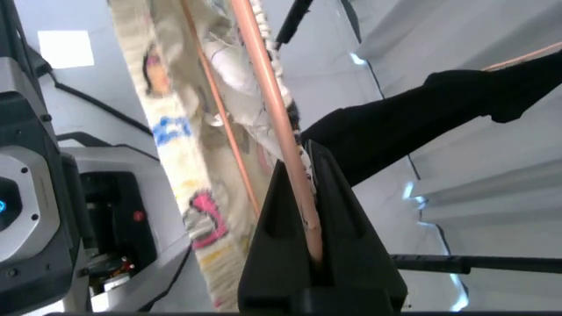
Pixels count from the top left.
please estimate depth for the surface at (36, 277)
[millimeters]
The surface at (36, 277) sits about 329 mm away.

From where this photo was taken, how far away is the surface at (32, 29) (millimeters)?
1085 mm.

Which is closer to where the photo was taken from, the surface at (97, 26) or the surface at (17, 224)?
Pretty sure it's the surface at (17, 224).

distance camera the surface at (97, 54)
[millimeters]
I'd say 1136 mm.

Measure the straight-line distance from the surface at (17, 224) to the surface at (530, 197). [millimeters]
Somewhere around 1413 mm.

What's the camera depth reading for the surface at (530, 197) (millimeters)?
About 1023 mm.

